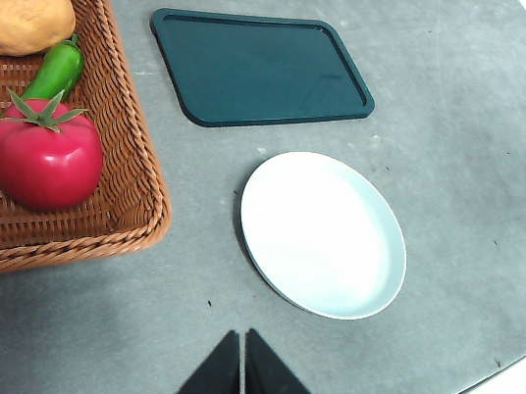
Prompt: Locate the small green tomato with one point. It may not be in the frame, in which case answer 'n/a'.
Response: n/a

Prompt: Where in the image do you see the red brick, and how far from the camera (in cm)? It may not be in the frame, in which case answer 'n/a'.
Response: n/a

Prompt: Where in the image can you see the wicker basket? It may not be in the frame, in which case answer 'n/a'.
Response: (133, 212)

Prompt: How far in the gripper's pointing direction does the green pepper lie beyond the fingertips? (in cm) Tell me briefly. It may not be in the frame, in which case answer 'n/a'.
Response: That'd be 29.0 cm.

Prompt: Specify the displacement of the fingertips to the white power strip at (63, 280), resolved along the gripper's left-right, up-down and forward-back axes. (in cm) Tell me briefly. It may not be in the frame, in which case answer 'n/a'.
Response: n/a

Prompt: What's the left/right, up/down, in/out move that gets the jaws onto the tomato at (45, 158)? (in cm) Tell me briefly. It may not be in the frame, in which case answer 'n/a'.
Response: Move 13.2 cm to the left, 1.5 cm up and 19.0 cm forward.

